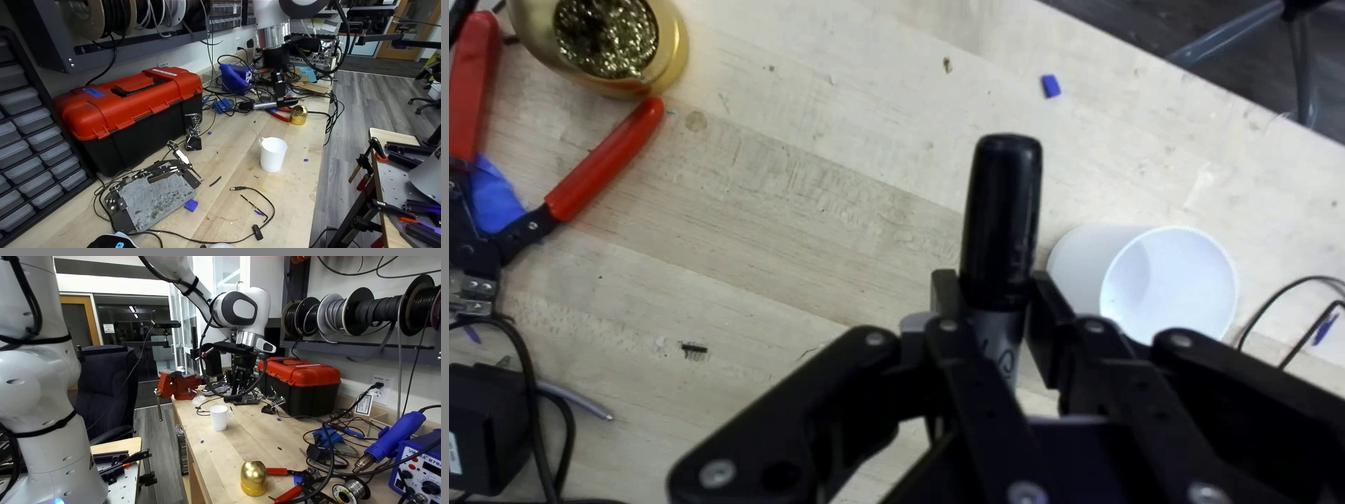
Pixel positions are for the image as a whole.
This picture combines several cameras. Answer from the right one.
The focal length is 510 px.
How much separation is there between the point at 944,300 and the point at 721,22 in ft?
0.782

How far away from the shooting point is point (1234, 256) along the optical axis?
0.347m

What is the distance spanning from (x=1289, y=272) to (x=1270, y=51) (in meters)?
1.239

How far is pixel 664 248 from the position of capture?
1.017ft

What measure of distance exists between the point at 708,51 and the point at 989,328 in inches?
9.57

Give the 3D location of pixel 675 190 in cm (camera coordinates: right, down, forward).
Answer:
(-13.4, -3.7, 30.6)

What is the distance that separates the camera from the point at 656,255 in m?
0.310

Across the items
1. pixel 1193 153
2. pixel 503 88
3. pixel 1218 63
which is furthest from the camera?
pixel 1218 63

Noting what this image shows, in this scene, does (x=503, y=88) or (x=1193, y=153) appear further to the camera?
(x=1193, y=153)

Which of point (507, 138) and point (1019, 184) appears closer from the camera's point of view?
point (1019, 184)

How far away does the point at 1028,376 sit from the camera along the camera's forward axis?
0.344 meters

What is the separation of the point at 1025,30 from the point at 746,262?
0.223 m

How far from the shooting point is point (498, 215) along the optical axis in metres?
0.296

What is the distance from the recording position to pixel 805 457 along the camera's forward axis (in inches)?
3.39

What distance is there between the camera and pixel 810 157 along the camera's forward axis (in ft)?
1.022

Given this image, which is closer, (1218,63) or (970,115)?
(970,115)

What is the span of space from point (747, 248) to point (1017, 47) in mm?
206

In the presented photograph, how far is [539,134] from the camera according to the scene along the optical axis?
0.968ft

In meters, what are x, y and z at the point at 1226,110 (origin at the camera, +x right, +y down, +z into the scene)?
(0.212, -0.093, 0.333)

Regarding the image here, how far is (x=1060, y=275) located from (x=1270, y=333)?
17.3 centimetres

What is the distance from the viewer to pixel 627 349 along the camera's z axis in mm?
316

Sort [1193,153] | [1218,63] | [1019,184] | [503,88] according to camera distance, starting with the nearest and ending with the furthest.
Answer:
[1019,184], [503,88], [1193,153], [1218,63]

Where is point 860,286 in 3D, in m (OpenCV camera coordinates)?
(-0.025, 0.021, 0.325)
